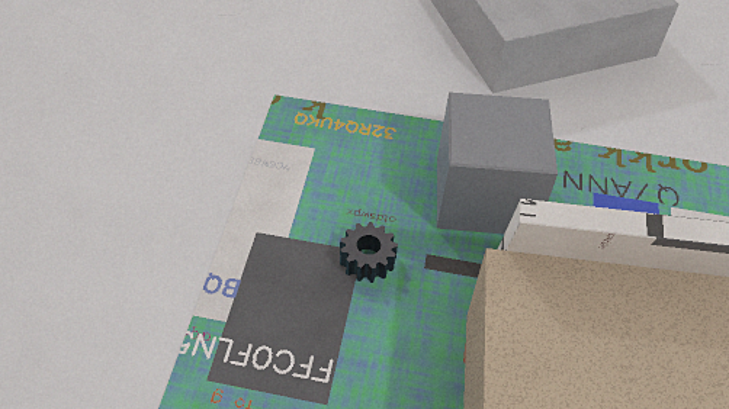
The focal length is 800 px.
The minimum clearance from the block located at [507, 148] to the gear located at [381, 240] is 0.028 m.
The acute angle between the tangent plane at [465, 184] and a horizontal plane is 90°.
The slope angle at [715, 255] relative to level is 76°.
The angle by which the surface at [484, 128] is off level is 0°.
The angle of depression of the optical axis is 51°.
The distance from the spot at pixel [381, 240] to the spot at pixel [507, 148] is 0.079 m.
